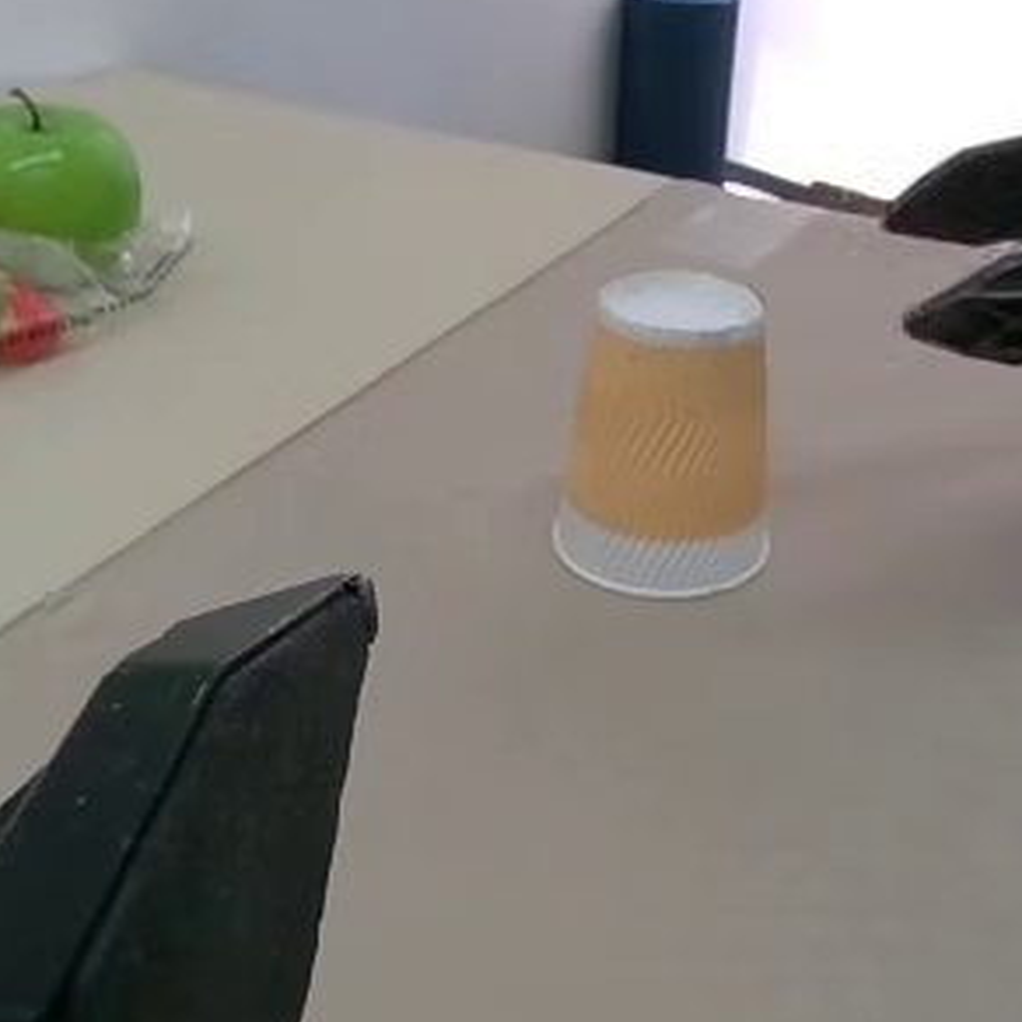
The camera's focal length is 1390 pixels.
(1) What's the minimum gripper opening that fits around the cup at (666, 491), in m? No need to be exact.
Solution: It measures about 0.06 m.
